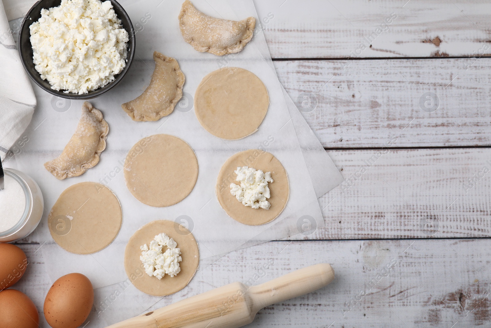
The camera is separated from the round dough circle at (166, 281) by 37 cm.
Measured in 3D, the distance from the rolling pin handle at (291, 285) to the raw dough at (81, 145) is 23 cm.
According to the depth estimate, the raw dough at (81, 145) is 37 cm from the camera.
